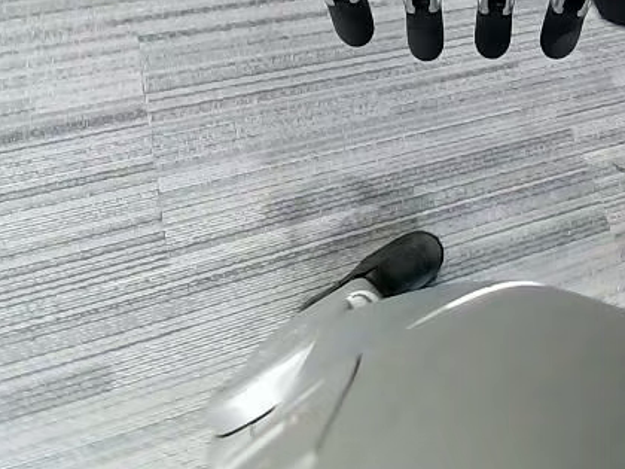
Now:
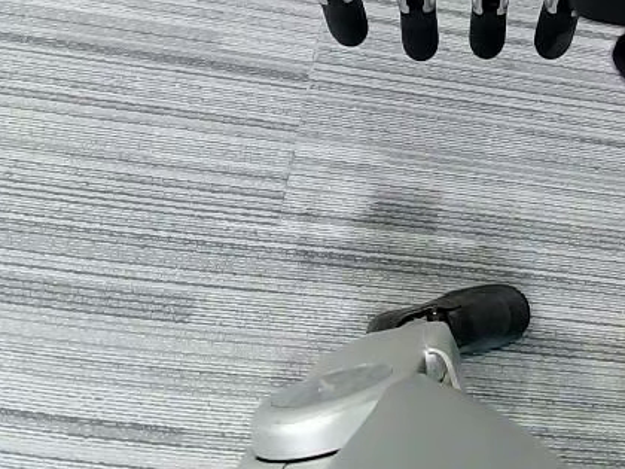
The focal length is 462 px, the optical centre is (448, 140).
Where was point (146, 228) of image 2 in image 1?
[29, 320]
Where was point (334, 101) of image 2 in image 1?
[183, 126]
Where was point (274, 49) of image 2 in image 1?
[98, 95]
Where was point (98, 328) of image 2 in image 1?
[20, 431]
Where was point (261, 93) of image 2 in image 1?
[99, 143]
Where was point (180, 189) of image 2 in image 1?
[50, 269]
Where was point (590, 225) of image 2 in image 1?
[469, 152]
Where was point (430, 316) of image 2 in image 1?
[350, 282]
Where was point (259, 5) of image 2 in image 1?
[63, 55]
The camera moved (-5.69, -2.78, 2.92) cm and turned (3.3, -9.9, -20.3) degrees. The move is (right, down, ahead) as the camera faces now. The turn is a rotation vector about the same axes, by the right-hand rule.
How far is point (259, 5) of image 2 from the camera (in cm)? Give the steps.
Match in image 1: (63, 55)
Lens distortion: small
With the camera's turn undone = (63, 55) rotated by (-3.3, 9.9, 20.3) degrees = (226, -10)
Disparity in x = 226 - 259 = -33 px
Pixels from centre = 226 - 448 = -222 px
Depth = (focal length × move right - pixels from centre × move ahead) / disparity = (462 × (-5.69) - (-222) × 2.92) / (-33) = (-2628.78 - (-648.24)) / (-33) = -1980.54 / (-33) = 60.0 cm
